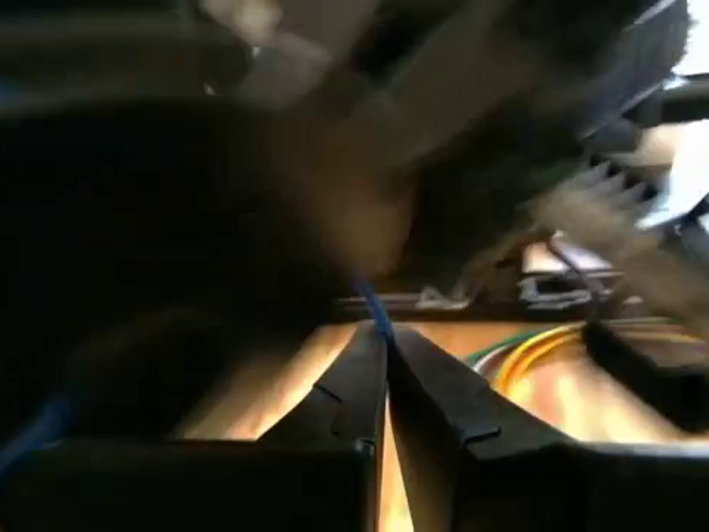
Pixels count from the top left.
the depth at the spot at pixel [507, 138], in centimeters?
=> 9.7 centimeters
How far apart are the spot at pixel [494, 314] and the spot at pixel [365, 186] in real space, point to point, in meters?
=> 0.461 meters
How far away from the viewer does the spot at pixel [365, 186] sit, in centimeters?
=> 9.5 centimeters
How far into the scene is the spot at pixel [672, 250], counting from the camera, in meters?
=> 0.097 meters
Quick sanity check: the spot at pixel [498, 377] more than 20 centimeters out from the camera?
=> yep
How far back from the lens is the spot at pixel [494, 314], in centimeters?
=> 52.6 centimeters
